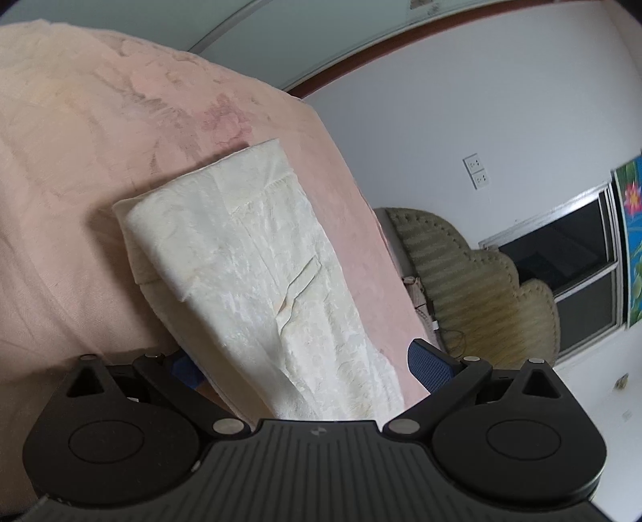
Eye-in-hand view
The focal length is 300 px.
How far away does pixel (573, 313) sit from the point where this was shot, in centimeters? 150.9 cm
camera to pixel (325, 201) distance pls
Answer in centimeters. 47.0 cm
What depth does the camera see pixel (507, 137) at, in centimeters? 124.9 cm
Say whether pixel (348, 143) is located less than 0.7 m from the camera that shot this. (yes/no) No
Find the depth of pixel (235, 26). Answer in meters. 0.617 m
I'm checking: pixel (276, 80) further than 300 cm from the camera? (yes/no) No
